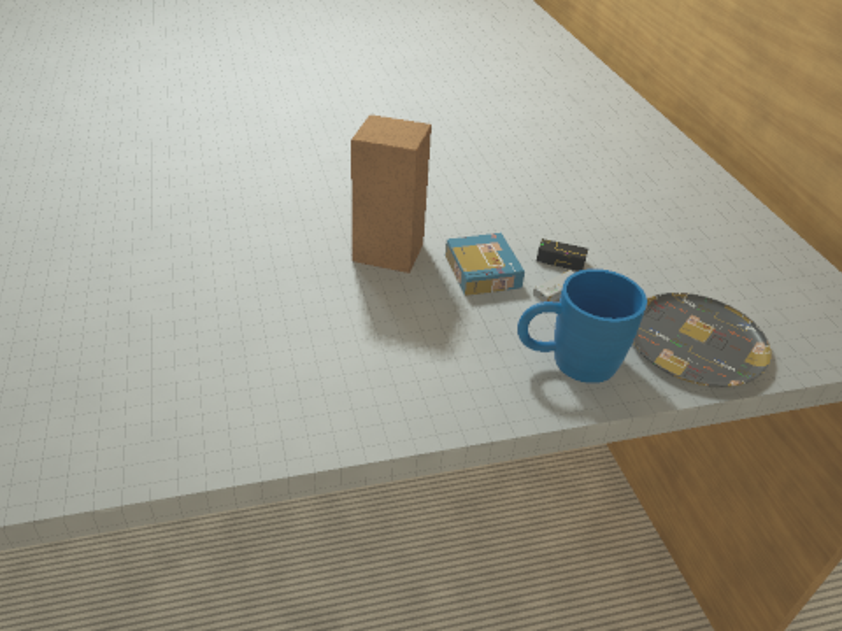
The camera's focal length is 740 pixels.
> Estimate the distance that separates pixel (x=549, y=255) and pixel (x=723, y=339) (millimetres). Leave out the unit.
194
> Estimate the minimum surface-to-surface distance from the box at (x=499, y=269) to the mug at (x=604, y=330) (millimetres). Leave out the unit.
84
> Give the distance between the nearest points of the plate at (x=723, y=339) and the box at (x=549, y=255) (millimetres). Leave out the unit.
76
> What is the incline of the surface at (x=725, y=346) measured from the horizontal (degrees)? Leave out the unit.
0
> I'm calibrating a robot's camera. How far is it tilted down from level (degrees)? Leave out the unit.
41
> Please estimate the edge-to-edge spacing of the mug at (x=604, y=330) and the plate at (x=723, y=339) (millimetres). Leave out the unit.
18
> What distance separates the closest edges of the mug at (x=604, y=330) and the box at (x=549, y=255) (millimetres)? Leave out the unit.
107
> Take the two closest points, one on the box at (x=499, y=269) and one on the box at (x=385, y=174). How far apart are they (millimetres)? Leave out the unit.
29
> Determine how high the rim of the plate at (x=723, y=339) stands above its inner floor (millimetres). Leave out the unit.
8
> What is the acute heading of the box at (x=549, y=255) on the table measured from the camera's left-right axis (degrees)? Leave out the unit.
18
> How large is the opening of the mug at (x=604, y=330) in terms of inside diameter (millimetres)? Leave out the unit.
66
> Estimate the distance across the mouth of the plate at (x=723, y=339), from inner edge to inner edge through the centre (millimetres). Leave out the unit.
130
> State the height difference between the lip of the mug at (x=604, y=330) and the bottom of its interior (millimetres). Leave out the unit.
81
